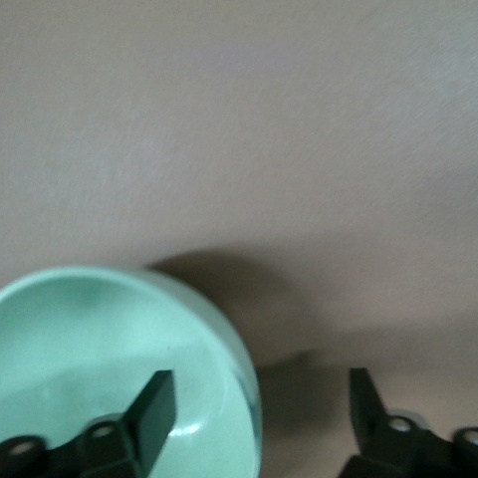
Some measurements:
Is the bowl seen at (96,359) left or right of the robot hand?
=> left
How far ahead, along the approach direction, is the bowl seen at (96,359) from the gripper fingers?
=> 3.4 cm
